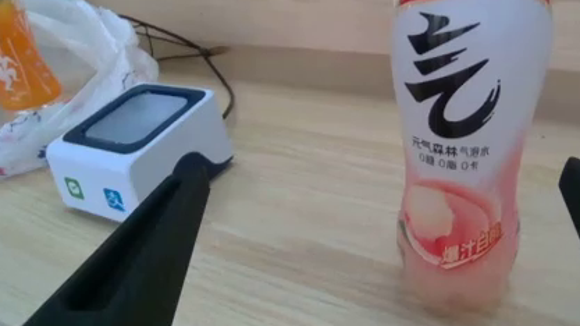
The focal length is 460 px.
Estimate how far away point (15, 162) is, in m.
0.43
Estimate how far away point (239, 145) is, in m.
0.45
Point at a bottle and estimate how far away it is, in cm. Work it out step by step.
Position in the image: (469, 138)
Opposite edges: (402, 128), (529, 128)
Span in the image = 529 - 402 = 127 px
True span ≈ 5.4 cm
Depth = focal length * true span / span in the image = 460 * 5.4 / 127 = 19.6 cm
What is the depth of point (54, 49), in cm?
56.3
